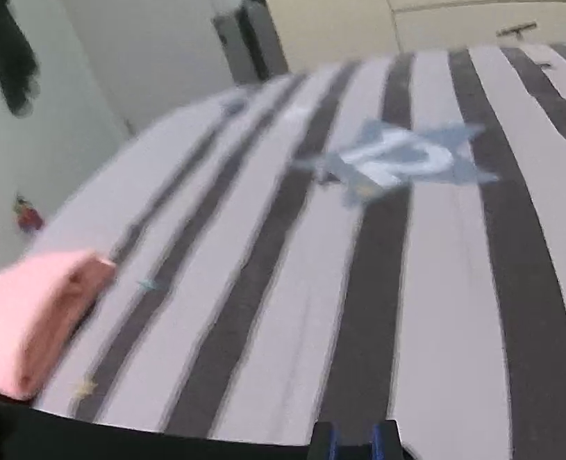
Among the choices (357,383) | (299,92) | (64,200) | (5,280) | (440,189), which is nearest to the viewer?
(357,383)

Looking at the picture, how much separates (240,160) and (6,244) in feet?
5.558

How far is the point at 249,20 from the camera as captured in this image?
4.912ft

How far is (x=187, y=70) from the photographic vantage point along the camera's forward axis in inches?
84.01

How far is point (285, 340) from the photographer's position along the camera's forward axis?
0.259 metres

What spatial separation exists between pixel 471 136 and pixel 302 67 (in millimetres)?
1148

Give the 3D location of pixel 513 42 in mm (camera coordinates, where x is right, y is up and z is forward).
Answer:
(703, 658, 1158)

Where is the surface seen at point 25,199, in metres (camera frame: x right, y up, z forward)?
(-1.247, 0.209, 1.801)

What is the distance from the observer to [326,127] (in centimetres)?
54.2

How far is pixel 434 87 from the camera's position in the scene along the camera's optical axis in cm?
56.0

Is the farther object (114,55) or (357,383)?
(114,55)

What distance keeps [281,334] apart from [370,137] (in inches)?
11.44

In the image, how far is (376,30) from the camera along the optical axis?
4.244ft

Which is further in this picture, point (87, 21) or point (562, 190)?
point (87, 21)

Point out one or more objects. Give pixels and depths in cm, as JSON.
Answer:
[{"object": "bed cover", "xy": [560, 327], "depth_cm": 19.1}]

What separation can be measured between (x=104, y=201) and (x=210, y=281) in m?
0.402

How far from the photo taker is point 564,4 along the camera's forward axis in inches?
40.10

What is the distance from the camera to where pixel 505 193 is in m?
0.307
